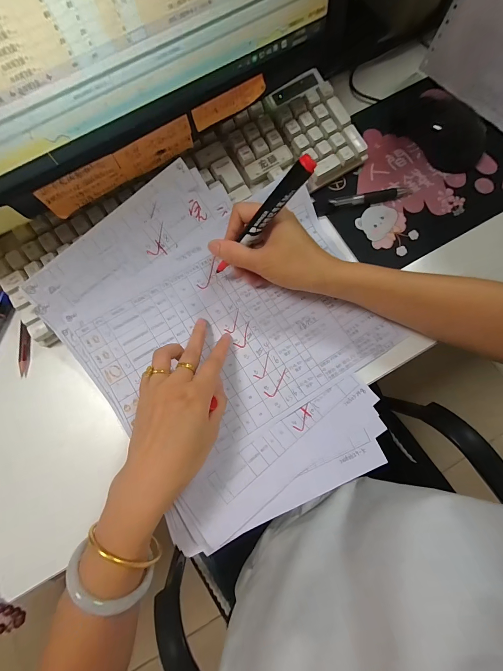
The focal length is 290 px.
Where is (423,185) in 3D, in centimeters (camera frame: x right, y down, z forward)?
(20.3, -17.7, 33.7)

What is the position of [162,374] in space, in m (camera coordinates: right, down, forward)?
(-0.081, 0.036, 0.260)

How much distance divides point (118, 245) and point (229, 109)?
0.171 m

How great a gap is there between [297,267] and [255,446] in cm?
17.7

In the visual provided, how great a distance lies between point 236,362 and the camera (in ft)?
0.992

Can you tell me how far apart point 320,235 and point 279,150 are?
10.6 cm

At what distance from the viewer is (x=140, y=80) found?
0.756 ft

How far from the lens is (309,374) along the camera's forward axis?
0.964ft

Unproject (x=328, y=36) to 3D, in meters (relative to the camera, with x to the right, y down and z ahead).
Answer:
(0.074, -0.286, 0.273)

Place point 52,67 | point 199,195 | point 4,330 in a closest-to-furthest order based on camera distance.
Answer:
point 52,67, point 199,195, point 4,330

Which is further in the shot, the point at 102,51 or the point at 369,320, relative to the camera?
the point at 369,320

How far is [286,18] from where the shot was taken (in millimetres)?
246

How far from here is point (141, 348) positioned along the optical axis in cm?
30.7

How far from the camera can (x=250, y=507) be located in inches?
10.60

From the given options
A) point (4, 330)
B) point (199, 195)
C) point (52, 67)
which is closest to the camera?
point (52, 67)

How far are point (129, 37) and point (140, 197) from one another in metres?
0.113

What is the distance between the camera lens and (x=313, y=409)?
0.940ft

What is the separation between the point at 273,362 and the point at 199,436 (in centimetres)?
10.6

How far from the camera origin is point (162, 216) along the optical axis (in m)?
0.295

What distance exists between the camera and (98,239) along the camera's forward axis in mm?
289

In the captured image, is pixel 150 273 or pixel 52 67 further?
pixel 150 273

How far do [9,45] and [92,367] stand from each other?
0.250 metres

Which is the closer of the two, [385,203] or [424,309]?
[424,309]
